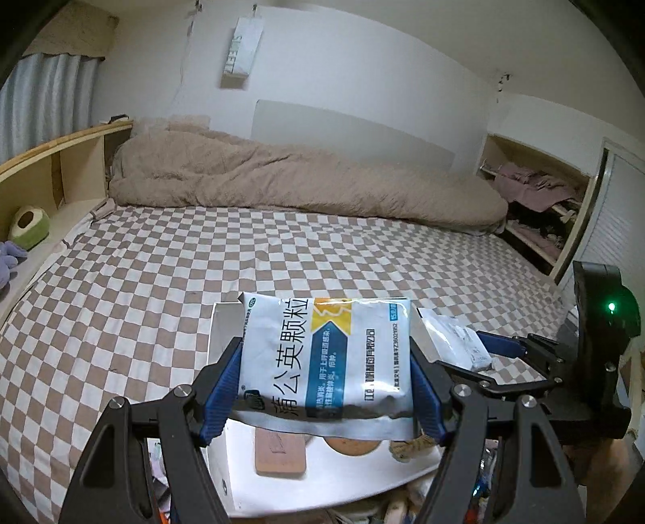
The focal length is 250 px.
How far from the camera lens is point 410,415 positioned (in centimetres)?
8.6

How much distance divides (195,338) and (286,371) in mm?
351

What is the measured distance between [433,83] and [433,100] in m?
0.10

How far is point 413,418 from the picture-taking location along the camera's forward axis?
0.09 m

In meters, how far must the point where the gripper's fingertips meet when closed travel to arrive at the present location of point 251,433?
0.24

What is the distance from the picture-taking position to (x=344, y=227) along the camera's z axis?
0.84 meters

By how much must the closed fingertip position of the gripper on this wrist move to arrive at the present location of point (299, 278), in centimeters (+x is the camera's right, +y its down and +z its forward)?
(-4.6, -2.9, 43.7)

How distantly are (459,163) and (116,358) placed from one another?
1754 millimetres

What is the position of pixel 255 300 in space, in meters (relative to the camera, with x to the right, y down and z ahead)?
(-0.031, 0.012, 0.117)

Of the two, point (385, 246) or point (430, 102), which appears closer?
point (385, 246)

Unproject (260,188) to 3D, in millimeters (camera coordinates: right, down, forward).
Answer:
(-213, -313, 827)

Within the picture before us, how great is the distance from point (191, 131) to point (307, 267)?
70.3 cm

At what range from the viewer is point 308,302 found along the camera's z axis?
0.11 meters

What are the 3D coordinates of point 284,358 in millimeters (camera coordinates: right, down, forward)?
(-15, 34, 99)

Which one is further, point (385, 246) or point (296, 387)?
point (385, 246)

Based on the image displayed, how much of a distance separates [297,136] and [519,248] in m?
1.32

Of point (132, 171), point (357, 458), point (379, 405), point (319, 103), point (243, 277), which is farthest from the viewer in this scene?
point (319, 103)

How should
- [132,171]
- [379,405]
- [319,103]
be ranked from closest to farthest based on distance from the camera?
[379,405], [132,171], [319,103]

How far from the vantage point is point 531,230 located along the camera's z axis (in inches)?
40.08

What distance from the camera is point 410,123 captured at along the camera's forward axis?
3.475ft

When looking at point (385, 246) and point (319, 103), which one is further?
point (319, 103)

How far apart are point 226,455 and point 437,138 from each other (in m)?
1.56

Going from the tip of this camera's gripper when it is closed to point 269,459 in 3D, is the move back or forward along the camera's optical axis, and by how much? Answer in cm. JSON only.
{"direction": "forward", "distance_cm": 10.1}

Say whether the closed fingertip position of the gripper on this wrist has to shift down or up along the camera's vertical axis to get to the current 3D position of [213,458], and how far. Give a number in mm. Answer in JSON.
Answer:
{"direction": "down", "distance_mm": 131}

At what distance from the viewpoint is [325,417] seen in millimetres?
90

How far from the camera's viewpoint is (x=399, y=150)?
1.14 m

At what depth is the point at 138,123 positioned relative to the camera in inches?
26.48
